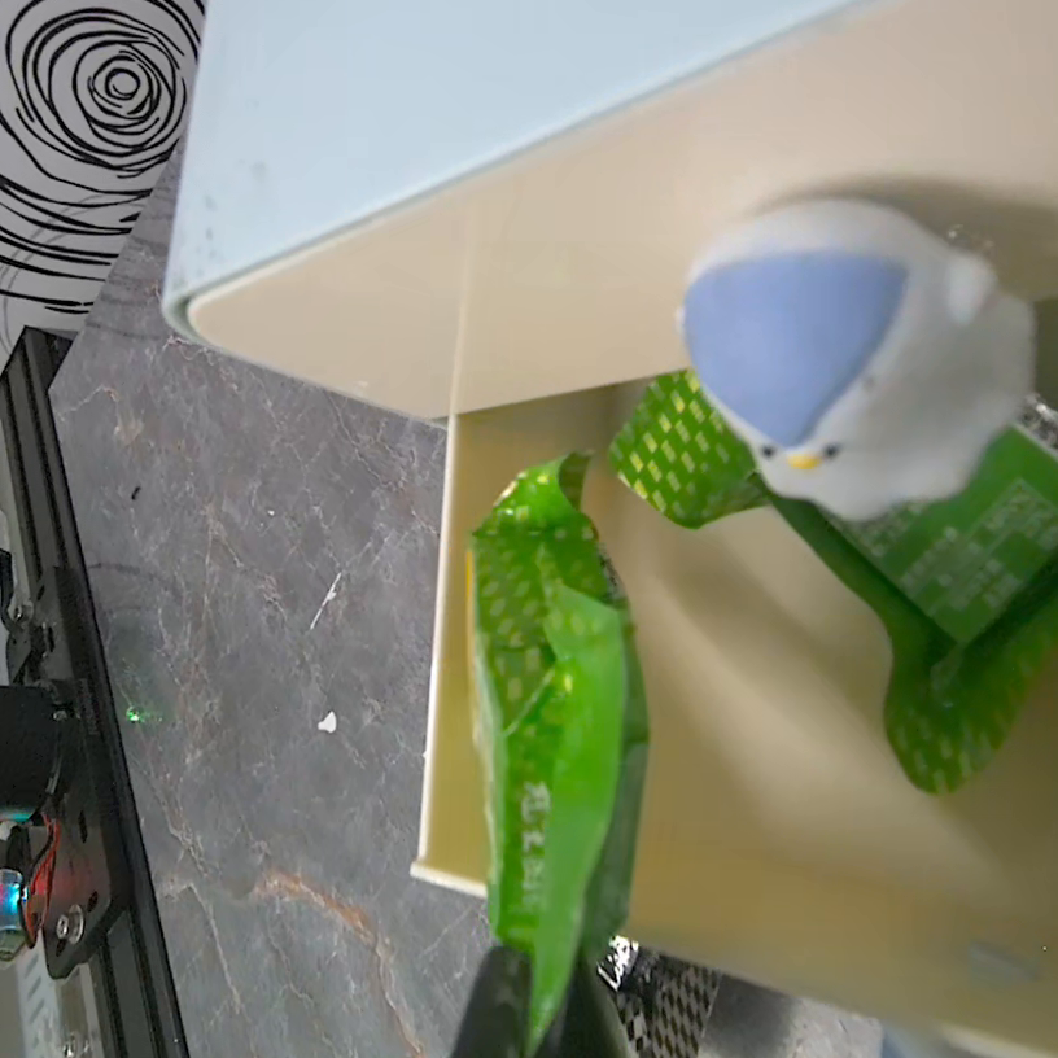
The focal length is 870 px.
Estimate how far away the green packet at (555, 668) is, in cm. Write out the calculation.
Physical span ≈ 6.2 cm
Edges: (541, 465), (577, 960)
Apparent span = √((577 - 541)² + (960 - 465)²) = 496 px
Distance = focal length × physical span / apparent span = 870 × 6.2 / 496 = 10.9 cm
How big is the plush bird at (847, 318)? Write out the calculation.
Physical span ≈ 3.1 cm
Edges: (776, 209), (959, 490)
Apparent span = √((959 - 776)² + (490 - 209)²) = 335 px
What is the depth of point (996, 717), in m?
0.124
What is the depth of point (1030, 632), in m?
0.123
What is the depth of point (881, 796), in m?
0.140
